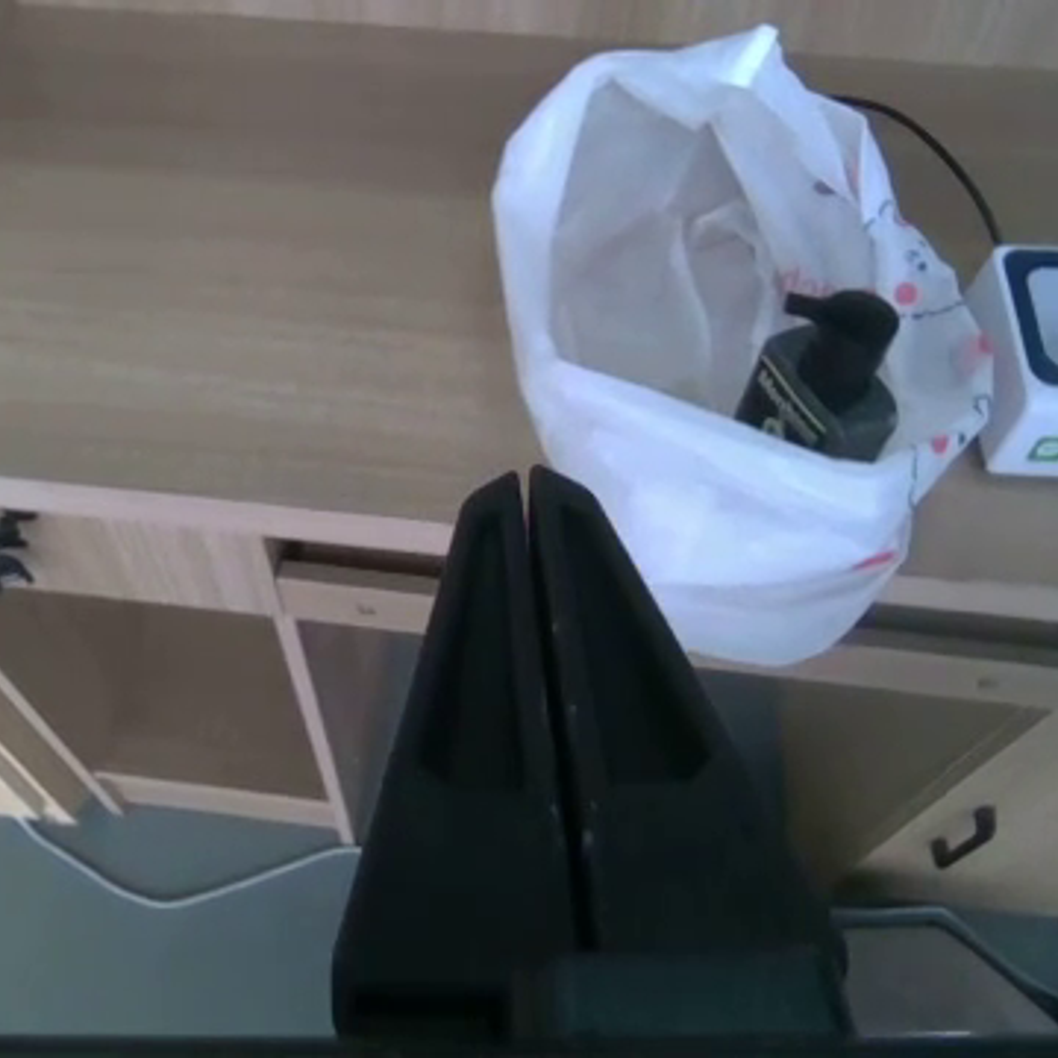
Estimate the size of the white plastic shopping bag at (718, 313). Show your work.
True size: about 32.8 cm
Opposite edges: (576, 66), (880, 593)
Apparent size = sqrt((880 - 576)^2 + (593 - 66)^2) = 608 px
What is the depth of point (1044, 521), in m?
0.503
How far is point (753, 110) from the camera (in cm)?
50.8
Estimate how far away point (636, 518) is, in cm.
42.8
